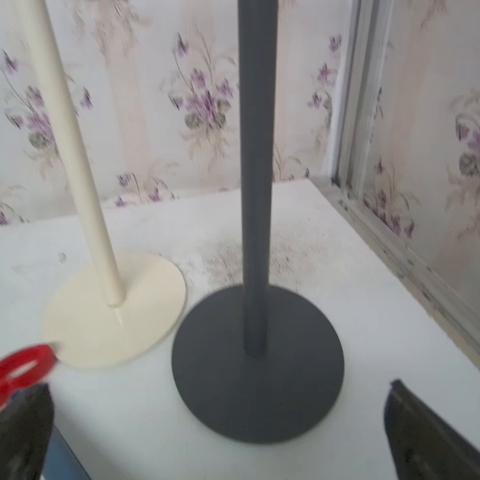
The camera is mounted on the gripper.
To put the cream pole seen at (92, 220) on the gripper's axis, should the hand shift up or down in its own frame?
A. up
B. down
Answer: B
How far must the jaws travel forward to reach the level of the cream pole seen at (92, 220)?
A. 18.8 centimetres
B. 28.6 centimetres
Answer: A
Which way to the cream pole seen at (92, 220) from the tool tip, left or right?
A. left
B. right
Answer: A
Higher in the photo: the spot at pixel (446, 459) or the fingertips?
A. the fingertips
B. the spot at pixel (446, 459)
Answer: A
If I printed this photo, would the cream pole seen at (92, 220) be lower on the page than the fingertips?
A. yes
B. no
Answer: B
